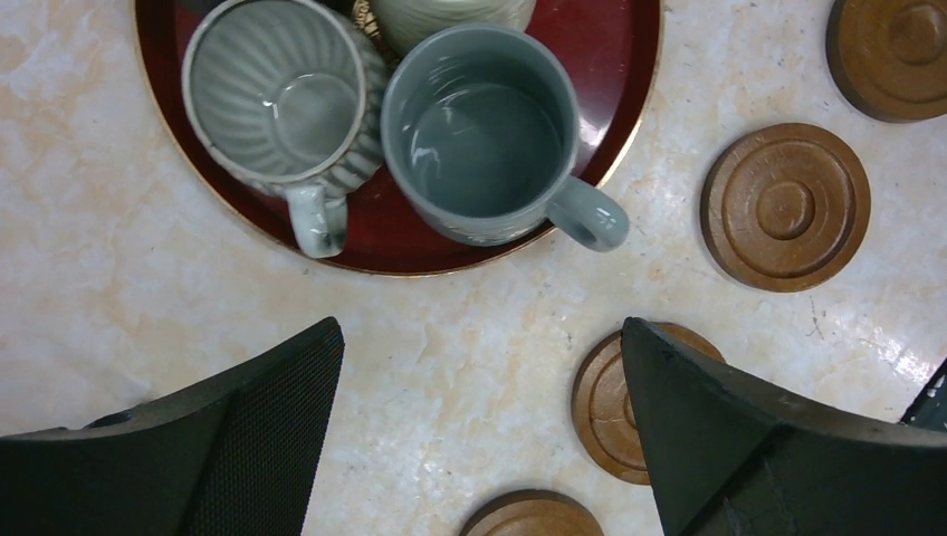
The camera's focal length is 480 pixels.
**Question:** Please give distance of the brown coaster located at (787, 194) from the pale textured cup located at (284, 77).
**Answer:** 32.4 cm.

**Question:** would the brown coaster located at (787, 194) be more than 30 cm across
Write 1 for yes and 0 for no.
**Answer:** 0

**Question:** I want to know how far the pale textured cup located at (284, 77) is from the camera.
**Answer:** 28.0 cm.

